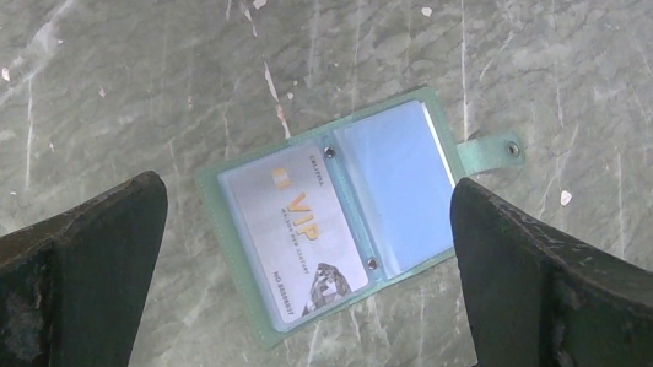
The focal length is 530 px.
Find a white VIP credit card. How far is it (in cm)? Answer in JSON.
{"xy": [289, 211], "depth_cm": 29.9}
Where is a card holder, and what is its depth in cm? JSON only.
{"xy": [328, 205], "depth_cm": 30.7}
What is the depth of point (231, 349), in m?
0.29
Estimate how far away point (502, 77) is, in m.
0.37
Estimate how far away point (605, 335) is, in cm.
6.6
